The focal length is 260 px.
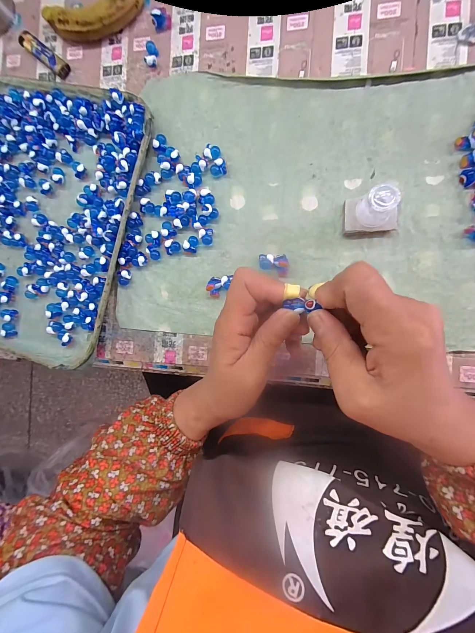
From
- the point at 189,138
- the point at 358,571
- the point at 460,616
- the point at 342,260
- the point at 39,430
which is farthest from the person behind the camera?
the point at 39,430

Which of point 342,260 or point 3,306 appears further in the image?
point 3,306

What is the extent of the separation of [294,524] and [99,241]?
352mm

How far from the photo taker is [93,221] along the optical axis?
319 mm

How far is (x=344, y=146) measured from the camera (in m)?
0.29

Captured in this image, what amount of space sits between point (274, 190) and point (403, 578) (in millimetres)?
351

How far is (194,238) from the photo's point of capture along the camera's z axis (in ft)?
1.01

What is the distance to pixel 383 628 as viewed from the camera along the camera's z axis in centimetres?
16.0

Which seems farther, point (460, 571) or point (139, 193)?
point (139, 193)

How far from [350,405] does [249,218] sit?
0.745 ft

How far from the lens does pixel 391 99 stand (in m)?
0.28

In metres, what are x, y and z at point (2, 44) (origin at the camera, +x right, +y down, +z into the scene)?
(-0.321, -0.371, 0.360)

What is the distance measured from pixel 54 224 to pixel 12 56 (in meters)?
0.25

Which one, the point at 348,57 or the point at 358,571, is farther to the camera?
the point at 348,57

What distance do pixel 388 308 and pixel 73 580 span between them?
0.985 feet

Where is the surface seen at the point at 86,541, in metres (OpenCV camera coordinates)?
(-0.136, 0.202, 0.237)

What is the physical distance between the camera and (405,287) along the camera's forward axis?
0.28 m

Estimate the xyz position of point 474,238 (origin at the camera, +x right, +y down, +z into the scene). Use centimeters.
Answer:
(23.6, -7.8, 26.3)

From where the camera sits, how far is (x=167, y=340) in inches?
12.63

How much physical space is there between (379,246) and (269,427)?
9.43 inches

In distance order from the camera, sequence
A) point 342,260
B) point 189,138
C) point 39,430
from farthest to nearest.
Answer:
point 39,430
point 189,138
point 342,260

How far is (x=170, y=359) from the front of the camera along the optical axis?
32.1 cm

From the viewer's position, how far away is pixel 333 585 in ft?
0.61
